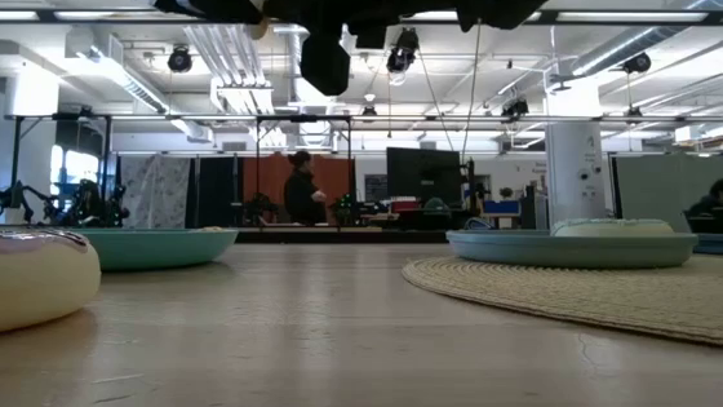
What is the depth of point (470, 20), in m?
0.347
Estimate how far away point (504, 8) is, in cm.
35.6
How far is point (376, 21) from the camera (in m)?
0.406
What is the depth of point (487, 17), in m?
0.378
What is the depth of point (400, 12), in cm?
37.1
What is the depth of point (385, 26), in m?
0.406
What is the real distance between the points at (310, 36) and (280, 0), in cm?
6.7
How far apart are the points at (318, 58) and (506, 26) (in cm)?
17.5
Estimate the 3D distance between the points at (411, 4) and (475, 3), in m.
0.053
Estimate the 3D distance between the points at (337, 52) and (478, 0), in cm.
12.1
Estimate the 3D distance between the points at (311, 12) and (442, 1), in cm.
11.8
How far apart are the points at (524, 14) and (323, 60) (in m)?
0.176
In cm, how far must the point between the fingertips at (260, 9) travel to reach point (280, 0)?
4.3
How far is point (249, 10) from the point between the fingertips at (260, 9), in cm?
4.3
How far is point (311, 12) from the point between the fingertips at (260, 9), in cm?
7.6
